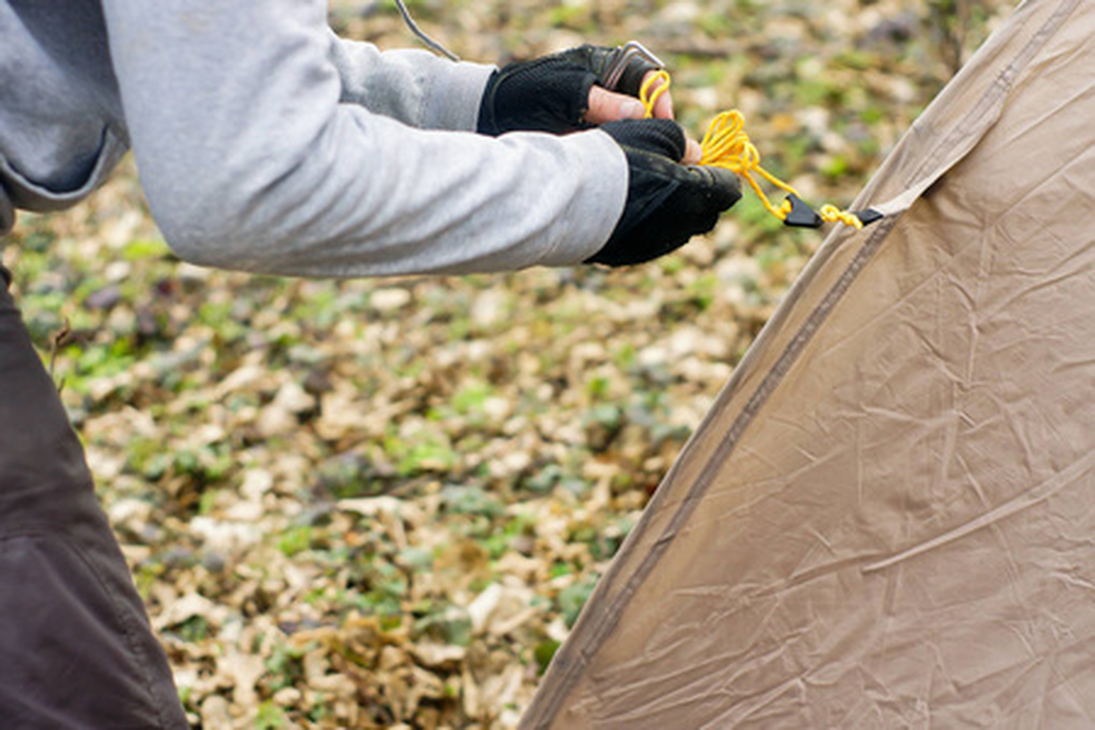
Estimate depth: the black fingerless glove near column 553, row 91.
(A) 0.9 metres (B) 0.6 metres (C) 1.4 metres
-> (C)
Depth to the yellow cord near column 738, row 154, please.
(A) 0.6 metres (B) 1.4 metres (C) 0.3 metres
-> (B)
